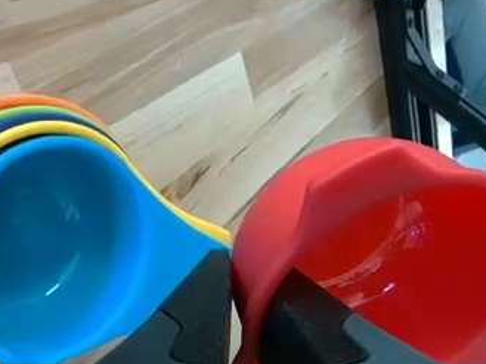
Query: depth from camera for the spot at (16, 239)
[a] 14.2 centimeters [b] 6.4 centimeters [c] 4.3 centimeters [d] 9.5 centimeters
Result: a
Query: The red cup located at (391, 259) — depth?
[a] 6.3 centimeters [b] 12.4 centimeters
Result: b
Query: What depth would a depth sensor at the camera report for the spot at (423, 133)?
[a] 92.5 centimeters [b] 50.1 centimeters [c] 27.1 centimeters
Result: b
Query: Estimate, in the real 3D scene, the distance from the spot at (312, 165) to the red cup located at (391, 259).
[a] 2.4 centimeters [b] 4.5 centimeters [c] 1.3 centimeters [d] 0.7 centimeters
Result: b
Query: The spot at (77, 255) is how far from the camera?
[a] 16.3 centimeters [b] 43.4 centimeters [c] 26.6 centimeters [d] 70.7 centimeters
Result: a
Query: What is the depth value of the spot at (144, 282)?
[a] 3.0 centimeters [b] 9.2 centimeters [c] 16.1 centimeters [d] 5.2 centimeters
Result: c
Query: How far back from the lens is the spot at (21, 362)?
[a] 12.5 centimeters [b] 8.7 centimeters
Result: a
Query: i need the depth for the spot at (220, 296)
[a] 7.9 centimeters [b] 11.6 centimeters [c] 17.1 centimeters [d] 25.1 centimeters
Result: a
